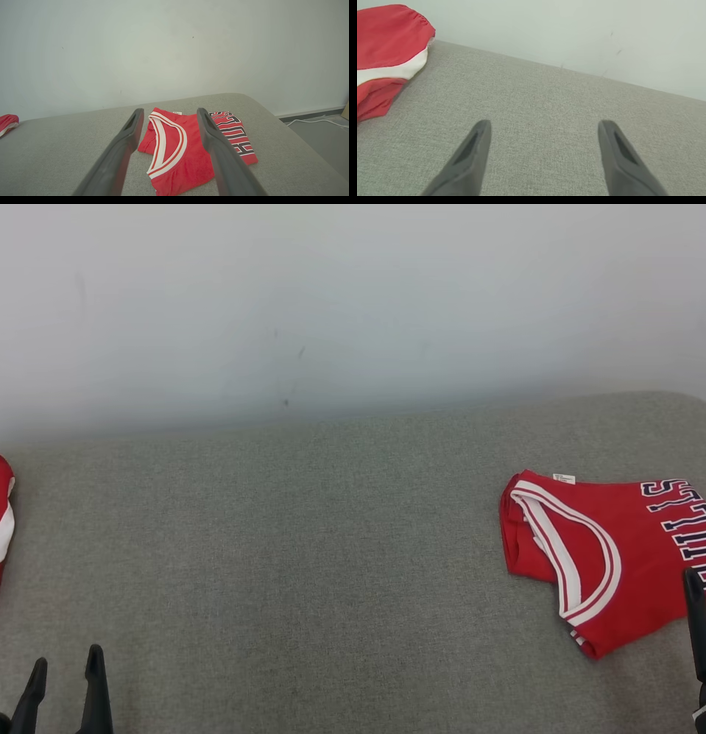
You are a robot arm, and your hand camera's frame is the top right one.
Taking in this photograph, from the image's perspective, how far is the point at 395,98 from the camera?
0.28m

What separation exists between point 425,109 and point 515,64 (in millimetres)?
175

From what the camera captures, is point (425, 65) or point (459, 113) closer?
point (459, 113)

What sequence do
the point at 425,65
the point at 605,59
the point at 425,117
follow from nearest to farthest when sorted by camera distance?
the point at 425,117
the point at 425,65
the point at 605,59

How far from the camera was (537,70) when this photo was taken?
40.8 cm

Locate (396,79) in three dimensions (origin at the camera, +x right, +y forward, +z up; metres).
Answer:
(-0.131, 0.267, 0.018)

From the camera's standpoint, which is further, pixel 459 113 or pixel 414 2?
pixel 414 2

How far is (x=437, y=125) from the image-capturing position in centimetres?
25.5

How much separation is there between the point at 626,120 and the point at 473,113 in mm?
182

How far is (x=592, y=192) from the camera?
22.7 centimetres

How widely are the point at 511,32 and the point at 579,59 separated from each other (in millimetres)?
164

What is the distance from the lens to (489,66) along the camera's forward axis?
0.39 m

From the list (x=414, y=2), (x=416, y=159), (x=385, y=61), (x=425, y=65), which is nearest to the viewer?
(x=416, y=159)

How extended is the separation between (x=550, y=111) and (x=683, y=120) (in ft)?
0.65

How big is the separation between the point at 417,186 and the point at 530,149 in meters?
0.10

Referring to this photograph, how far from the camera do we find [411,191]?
7.79 inches

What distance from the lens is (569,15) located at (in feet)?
1.85

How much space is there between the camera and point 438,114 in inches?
10.58

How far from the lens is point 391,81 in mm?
257

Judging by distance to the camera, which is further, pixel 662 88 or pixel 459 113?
pixel 662 88

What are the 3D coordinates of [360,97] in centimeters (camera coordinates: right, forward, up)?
(-14.3, 22.9, 0.1)

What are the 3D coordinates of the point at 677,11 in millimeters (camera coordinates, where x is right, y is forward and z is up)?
(303, 553, 179)

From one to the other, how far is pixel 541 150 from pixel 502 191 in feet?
0.19
